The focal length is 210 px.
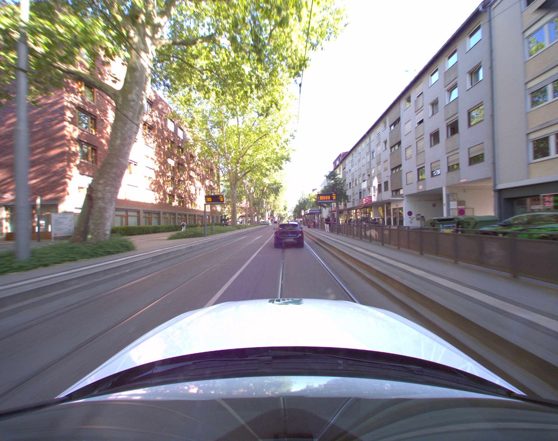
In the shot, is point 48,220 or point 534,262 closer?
point 534,262

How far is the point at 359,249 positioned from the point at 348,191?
130 ft

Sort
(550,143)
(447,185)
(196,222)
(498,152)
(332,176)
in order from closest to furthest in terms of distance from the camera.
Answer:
(550,143), (498,152), (447,185), (332,176), (196,222)

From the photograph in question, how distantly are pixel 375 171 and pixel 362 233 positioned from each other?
885 inches

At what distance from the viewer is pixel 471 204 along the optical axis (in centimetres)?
1764

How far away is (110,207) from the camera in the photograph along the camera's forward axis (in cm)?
863

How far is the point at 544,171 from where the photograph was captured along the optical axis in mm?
10896

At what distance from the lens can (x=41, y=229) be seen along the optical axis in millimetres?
16542

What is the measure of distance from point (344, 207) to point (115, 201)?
45208 millimetres

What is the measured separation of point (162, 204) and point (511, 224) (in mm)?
36745

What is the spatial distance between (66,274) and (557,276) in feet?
34.0

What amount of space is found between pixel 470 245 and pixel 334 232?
14.3 meters

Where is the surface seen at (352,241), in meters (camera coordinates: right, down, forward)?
(3.84, 1.19, 11.47)

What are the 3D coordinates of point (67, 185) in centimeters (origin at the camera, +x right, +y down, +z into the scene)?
(-1870, -292, 1814)

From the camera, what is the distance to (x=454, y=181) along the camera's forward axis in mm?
16709

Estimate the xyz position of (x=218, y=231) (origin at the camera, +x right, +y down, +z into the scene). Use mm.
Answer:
(-7042, 1329, 22696)

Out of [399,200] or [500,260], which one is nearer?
[500,260]

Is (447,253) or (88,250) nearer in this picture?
(447,253)

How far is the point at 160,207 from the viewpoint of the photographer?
31.8 m

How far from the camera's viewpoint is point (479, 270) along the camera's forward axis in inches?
191

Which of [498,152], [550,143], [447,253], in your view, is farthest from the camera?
[498,152]

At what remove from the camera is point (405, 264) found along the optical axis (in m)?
5.40

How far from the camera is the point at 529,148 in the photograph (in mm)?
11566
